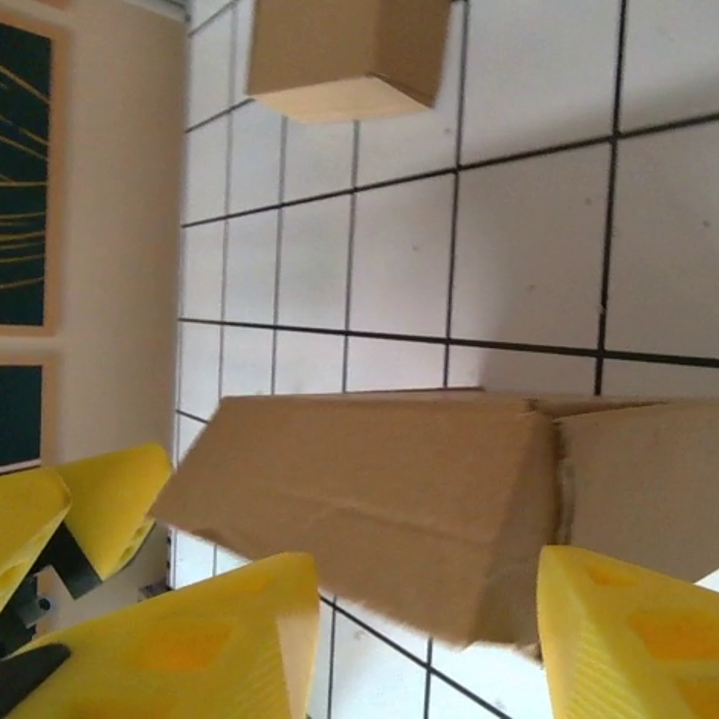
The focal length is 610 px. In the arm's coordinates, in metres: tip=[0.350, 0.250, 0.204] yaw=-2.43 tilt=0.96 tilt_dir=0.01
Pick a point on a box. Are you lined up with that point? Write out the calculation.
Box: pixel (428, 498)
Where the gripper would land if lowered vertically: (642, 522)
Error right in the image ≈ -0.028 m
Error up in the image ≈ 0.008 m
Image right, in the arm's axes = (cos(yaw), sin(yaw)) = (cos(-2.43), sin(-2.43)) = (-0.757, -0.653)
Image up, in the arm's axes = (-sin(yaw), cos(yaw)) = (0.653, -0.757)
Move = error right · image right + error up · image up = -0.028 · (-0.757, -0.653) + 0.008 · (0.653, -0.757) = (0.026, 0.012) m
Target = tip + move = (0.350, 0.250) + (0.026, 0.012) = (0.376, 0.262) m
Distance to move = √(0.026² + 0.012²) = 0.029 m
Lined up (within 0.02 m)? 0.029 ≥ 0.02, so no
